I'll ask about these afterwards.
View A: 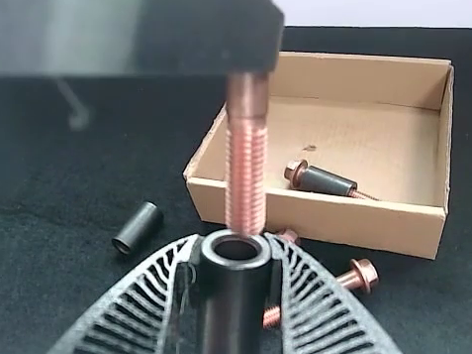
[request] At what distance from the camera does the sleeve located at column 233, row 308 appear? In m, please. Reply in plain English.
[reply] That's 0.118 m.
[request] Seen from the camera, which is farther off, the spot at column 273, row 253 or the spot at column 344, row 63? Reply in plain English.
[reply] My answer is the spot at column 344, row 63.
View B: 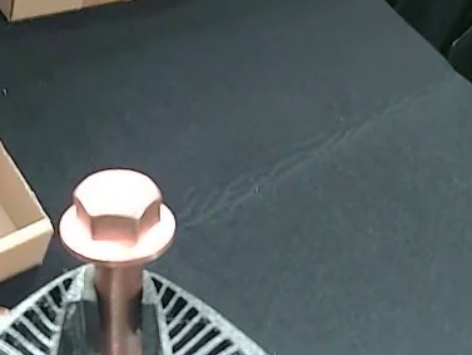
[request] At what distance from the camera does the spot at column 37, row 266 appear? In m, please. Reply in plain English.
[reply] Around 0.308 m.
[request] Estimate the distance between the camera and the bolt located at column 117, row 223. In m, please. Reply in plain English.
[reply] I'd say 0.104 m.
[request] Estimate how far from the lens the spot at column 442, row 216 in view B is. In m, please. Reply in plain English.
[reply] Approximately 0.516 m.
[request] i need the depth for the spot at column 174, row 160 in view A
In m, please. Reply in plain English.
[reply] Roughly 0.393 m from the viewpoint.
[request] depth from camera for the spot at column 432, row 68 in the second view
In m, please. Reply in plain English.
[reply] 0.681 m.
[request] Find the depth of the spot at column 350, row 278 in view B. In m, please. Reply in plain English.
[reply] The spot at column 350, row 278 in view B sits about 0.418 m away.
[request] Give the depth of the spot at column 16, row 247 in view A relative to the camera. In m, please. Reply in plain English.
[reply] Approximately 0.347 m.
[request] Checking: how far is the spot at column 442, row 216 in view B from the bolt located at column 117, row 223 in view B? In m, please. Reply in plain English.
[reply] About 0.458 m apart.
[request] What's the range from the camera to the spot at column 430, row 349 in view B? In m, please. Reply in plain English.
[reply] 0.413 m, roughly.
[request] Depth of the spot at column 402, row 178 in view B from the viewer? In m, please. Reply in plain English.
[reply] The spot at column 402, row 178 in view B sits about 0.523 m away.
